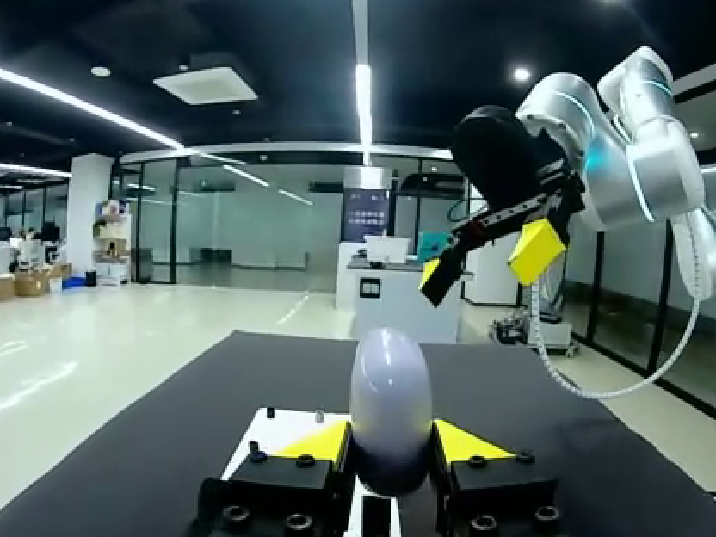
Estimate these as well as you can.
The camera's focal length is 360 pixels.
The point at (376, 310) sits 2.77 m from the camera.
Of the point at (160, 320) and the case seen at (393, 395), the one with the larger depth is the point at (160, 320).
As far as I can tell, the point at (200, 95) is 3.27 m from the camera.
The distance from the camera to the point at (567, 331) is 2.81 m.
The point at (338, 348) lies at a distance from the case seen at (393, 395) of about 0.67 m.
In this image, the depth of the point at (524, 271) is roughly 0.20 m.
The point at (338, 348) sits 0.75 m from the camera.
